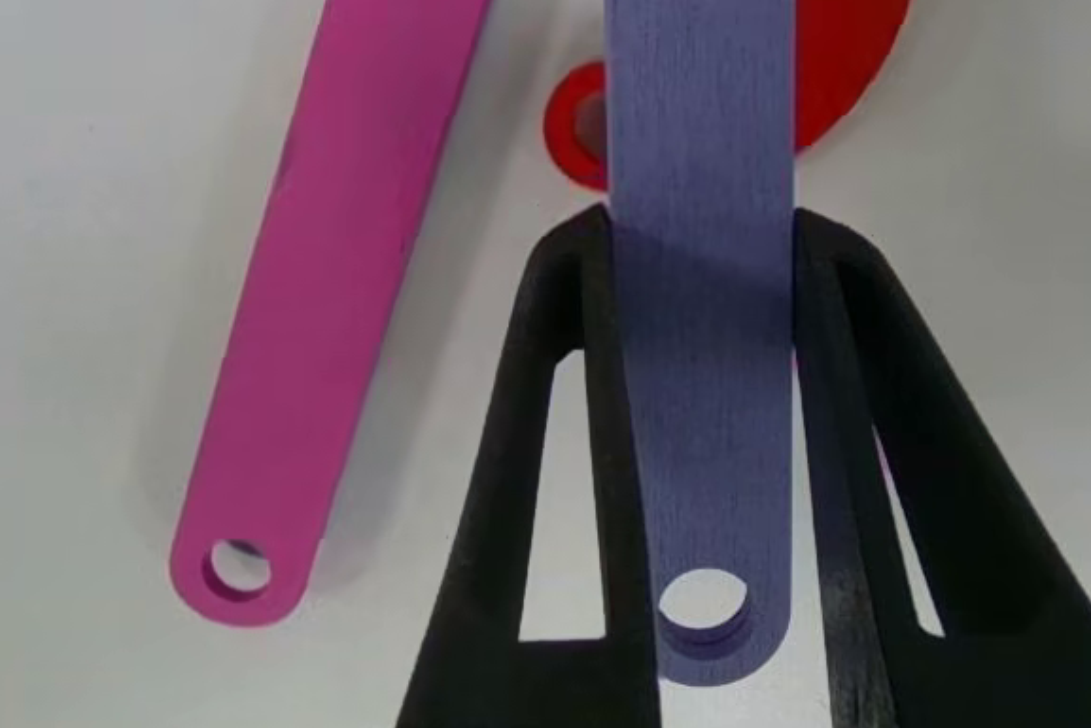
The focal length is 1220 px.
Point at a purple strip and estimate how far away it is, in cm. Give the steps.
Location: (702, 103)
Opposite edges: (611, 243), (793, 243)
Apparent size = 793 − 611 = 182 px
Physical size ≈ 1.8 cm
Depth = focal length × physical size ÷ apparent size = 1220 × 1.8 ÷ 182 = 12.1 cm
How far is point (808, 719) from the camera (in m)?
0.189
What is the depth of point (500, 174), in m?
0.171
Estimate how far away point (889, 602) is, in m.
0.081
